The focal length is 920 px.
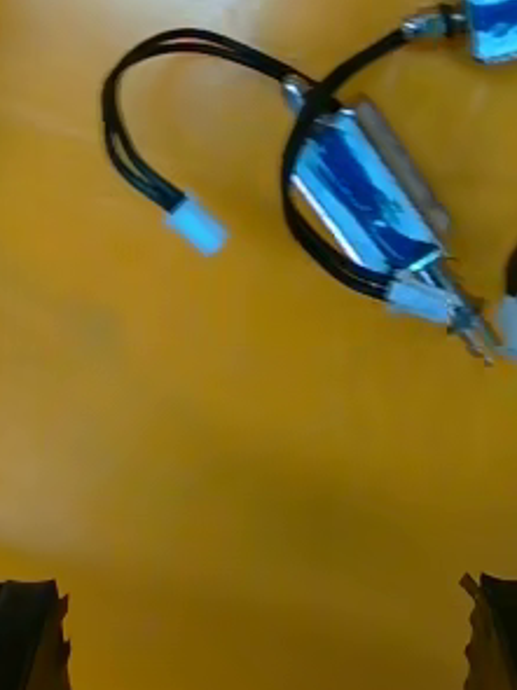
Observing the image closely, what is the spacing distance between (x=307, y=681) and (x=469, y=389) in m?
0.070

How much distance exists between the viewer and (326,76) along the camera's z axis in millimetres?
162

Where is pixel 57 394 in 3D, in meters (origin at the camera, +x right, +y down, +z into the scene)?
(-0.039, 0.009, 0.184)

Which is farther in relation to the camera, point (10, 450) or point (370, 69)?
point (10, 450)

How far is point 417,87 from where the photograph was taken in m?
0.163

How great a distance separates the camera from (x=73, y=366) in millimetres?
182

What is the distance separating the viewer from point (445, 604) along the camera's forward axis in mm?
197

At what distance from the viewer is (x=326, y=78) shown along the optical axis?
15.9 centimetres

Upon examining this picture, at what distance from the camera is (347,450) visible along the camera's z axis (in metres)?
0.186

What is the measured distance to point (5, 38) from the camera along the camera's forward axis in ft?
0.529

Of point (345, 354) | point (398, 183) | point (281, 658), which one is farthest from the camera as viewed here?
point (281, 658)

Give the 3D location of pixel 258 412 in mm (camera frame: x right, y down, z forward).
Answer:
(0, 12, 184)

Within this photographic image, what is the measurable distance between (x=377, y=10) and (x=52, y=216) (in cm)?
7.1

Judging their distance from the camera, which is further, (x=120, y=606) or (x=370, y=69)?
(x=120, y=606)

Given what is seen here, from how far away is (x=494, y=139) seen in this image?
16.6cm

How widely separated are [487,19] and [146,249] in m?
0.075

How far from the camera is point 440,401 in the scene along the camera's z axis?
18.3 centimetres

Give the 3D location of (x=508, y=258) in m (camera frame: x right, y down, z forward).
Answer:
(0.047, -0.016, 0.173)

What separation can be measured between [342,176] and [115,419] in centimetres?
6.8

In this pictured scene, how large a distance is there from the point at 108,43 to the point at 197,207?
3.4 cm

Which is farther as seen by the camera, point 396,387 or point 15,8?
point 396,387

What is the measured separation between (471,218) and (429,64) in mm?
30

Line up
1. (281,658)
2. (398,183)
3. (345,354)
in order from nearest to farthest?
1. (398,183)
2. (345,354)
3. (281,658)
